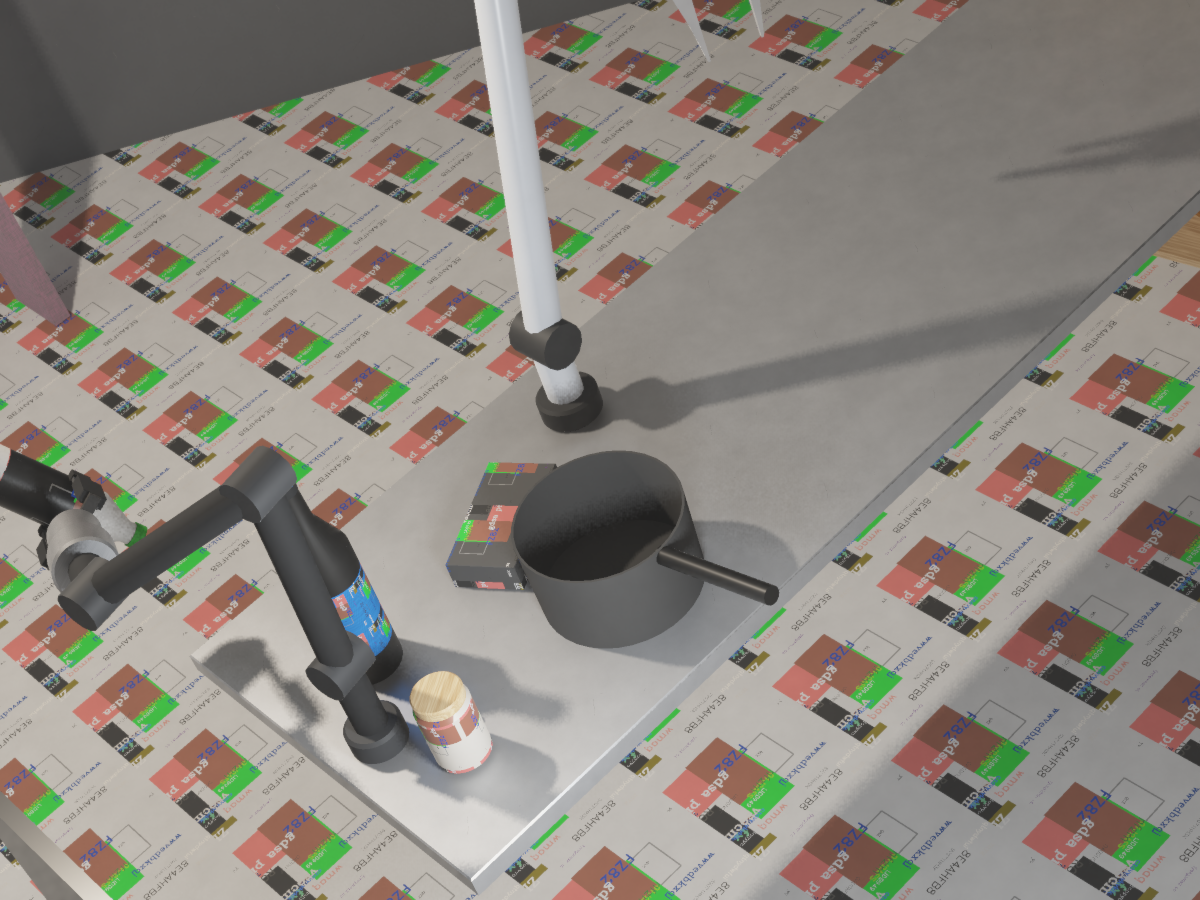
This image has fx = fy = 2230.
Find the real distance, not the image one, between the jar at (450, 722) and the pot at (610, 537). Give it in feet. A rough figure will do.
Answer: 1 ft
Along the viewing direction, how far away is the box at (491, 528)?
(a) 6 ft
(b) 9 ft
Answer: b
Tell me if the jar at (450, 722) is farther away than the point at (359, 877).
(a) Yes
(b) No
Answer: b
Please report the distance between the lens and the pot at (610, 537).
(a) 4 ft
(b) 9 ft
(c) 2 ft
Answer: b
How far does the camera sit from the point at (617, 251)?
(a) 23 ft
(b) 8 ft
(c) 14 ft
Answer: c
